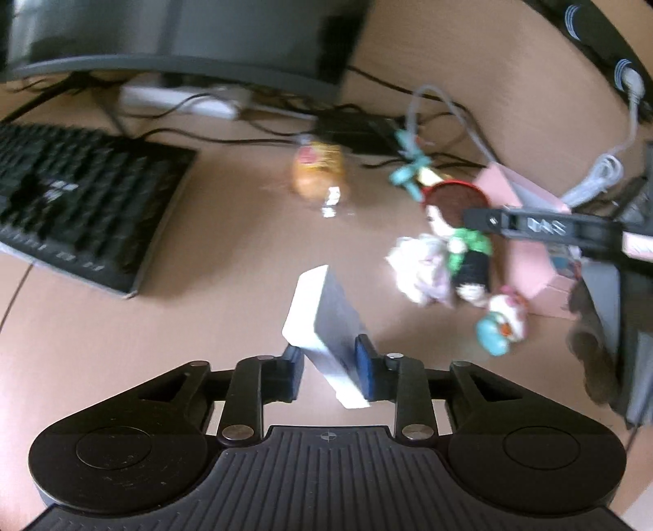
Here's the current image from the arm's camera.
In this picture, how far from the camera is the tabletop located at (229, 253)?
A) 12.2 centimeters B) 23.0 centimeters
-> B)
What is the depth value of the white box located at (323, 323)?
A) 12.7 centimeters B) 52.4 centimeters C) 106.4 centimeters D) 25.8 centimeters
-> A)
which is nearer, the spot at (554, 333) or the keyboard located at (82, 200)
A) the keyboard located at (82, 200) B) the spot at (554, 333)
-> A)
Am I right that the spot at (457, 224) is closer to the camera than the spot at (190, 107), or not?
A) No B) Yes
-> B)
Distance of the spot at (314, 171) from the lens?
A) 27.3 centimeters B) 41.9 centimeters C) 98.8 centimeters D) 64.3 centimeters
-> A)
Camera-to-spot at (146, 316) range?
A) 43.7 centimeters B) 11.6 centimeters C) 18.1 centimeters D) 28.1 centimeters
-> C)
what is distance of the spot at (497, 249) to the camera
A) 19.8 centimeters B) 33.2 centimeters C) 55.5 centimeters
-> B)
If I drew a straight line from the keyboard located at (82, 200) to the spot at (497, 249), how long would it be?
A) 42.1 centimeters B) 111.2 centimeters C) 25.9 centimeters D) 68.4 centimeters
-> A)
